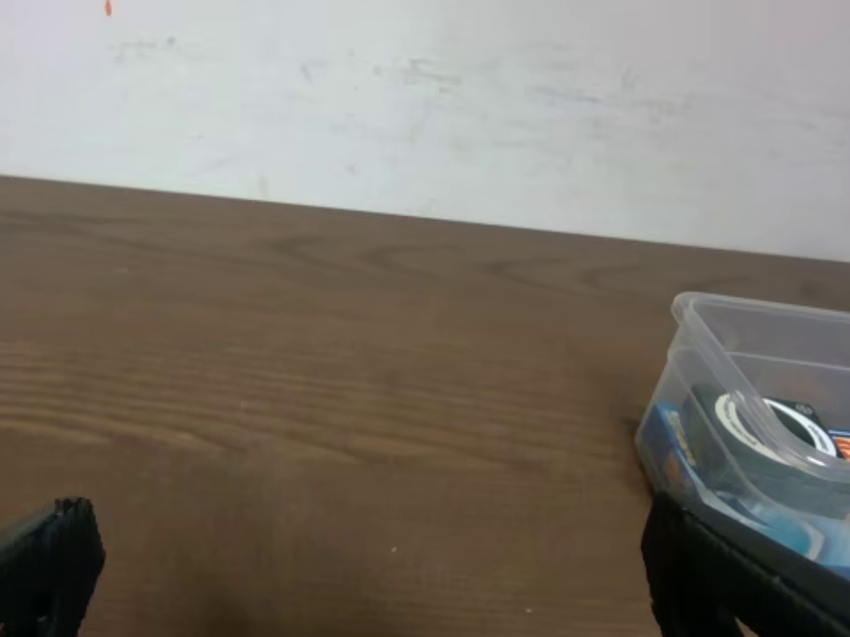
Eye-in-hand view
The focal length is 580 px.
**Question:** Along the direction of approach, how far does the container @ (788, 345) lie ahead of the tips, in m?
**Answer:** 0.217 m in the pointing direction.

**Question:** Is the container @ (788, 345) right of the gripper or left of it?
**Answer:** Right.

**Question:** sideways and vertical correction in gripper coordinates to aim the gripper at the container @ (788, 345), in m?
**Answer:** Shift 0.247 m to the right and 0.085 m down.

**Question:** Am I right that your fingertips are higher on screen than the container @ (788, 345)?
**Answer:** No.

